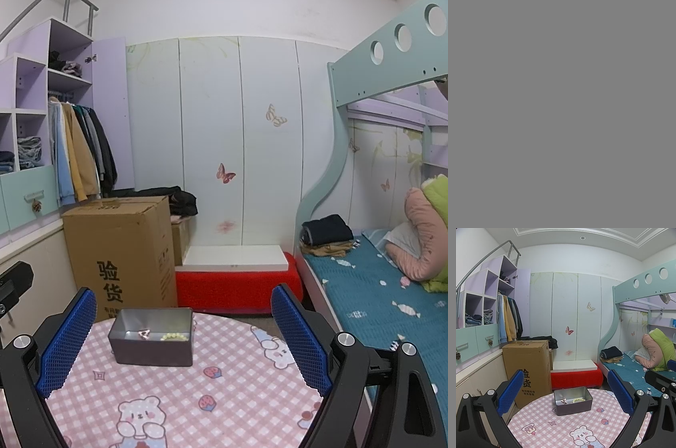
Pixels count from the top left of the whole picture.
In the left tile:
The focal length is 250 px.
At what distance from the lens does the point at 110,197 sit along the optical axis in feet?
4.98

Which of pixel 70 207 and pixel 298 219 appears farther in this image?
pixel 298 219

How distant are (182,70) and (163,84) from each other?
0.531 ft

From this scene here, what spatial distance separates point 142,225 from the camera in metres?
0.95

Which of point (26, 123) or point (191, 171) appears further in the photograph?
point (191, 171)

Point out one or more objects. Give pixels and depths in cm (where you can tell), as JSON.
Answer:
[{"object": "small pinkish trinket", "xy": [144, 333], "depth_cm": 45.6}, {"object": "pale bead bracelet", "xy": [174, 336]}, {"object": "bunk bed", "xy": [405, 312]}, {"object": "pink checked cloth", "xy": [185, 407], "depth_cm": 30.1}, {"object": "large cardboard box", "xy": [121, 253], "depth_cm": 99.7}]

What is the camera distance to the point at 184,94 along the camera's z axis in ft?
4.83

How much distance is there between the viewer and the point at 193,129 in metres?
1.55

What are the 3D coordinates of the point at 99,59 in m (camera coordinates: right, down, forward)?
(-0.813, -1.166, 1.284)

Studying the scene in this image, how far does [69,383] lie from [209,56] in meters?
1.78

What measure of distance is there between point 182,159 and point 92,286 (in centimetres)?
98.9

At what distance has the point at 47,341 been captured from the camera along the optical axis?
64 millimetres

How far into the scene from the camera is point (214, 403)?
0.31 meters

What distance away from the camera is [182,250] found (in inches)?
58.45

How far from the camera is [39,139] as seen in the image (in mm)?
964

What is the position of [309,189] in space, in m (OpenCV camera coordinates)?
(0.599, -0.239, 1.640)

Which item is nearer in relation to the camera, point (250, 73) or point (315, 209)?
point (250, 73)

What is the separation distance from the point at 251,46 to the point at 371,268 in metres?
1.57
